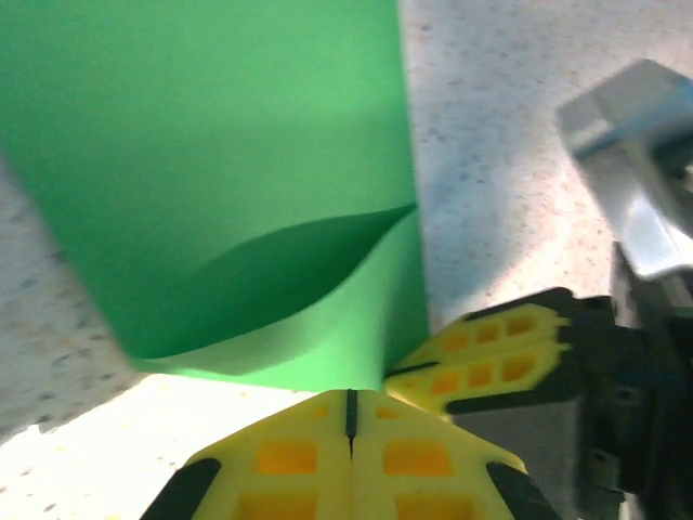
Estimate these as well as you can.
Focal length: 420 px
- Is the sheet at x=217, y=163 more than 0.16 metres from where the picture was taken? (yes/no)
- no
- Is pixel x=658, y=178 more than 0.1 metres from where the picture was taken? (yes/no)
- no
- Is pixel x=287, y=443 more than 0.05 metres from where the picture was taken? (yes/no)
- yes
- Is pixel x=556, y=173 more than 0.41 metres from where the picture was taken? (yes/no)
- no
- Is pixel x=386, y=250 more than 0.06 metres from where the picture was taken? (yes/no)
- yes
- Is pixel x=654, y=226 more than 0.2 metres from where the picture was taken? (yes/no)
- no
